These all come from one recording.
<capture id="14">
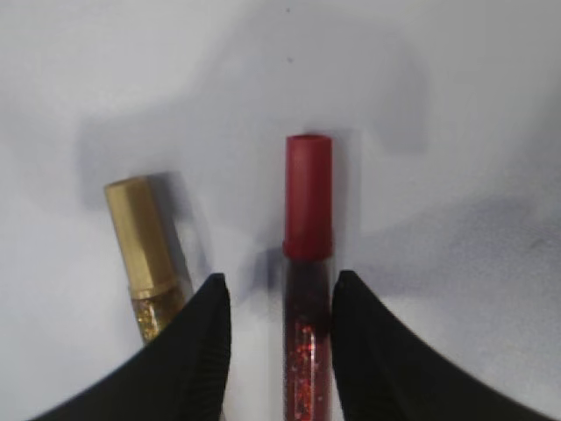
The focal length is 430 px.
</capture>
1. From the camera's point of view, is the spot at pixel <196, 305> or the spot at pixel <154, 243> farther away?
The spot at pixel <154, 243>
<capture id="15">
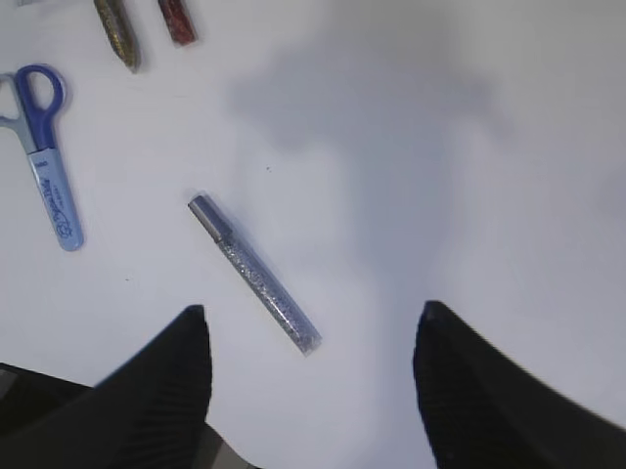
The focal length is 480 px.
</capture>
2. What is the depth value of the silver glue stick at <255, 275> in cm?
31.9cm
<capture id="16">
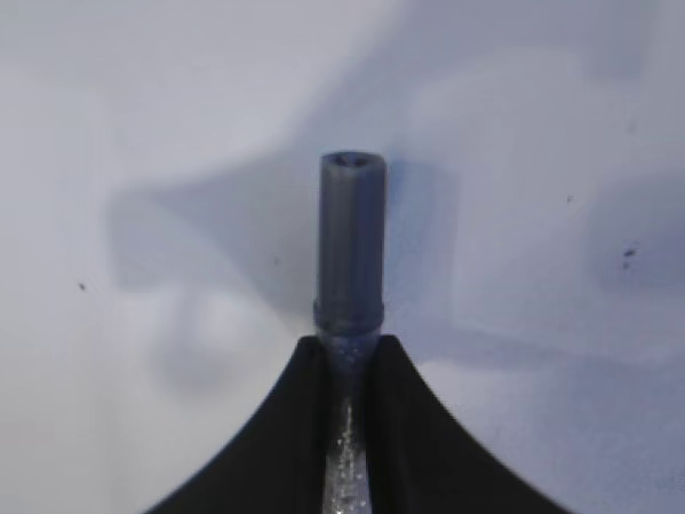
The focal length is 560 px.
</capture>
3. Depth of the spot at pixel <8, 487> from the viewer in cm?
15.4cm
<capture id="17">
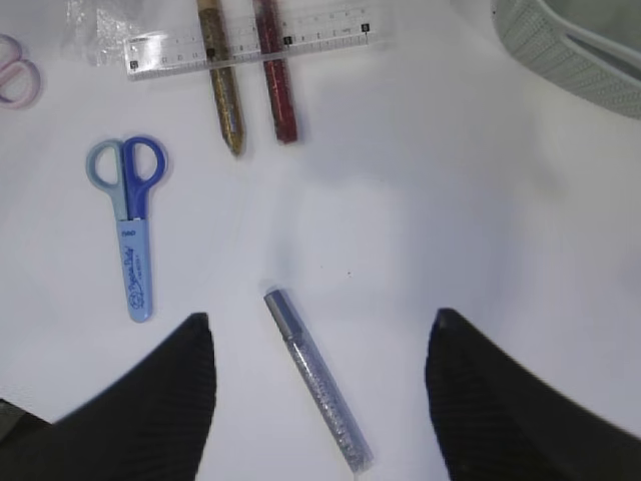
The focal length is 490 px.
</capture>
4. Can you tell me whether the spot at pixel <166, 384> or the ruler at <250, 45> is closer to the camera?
The spot at pixel <166, 384>
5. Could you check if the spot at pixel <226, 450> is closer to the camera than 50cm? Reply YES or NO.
YES
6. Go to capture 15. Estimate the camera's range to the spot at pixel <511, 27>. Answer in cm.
31.5cm
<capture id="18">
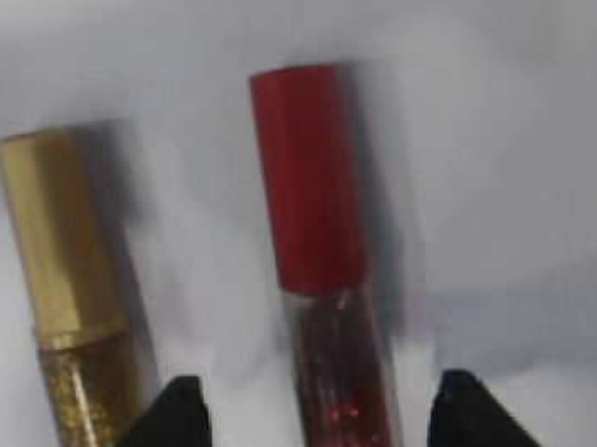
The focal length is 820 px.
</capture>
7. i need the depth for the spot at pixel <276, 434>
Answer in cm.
13.9cm
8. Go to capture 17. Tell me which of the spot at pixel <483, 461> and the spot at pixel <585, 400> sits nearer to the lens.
The spot at pixel <483, 461>
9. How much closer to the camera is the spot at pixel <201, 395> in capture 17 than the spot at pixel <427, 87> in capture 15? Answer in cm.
21.3cm
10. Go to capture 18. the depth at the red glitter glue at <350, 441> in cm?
12.4cm
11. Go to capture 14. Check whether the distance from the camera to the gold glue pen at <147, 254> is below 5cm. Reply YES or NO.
NO
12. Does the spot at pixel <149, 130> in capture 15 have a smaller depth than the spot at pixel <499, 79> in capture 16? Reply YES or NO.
NO
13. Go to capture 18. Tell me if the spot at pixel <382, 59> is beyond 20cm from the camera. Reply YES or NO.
NO
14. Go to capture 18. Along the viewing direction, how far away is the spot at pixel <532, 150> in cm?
12.3cm
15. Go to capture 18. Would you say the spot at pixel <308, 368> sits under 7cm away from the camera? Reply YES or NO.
NO
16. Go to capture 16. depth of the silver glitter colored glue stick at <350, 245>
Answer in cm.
10.4cm
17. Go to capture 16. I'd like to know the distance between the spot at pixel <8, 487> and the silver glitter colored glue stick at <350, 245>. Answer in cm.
12.1cm
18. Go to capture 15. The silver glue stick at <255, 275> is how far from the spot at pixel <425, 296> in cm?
11.7cm
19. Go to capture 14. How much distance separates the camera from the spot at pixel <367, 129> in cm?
11.5cm
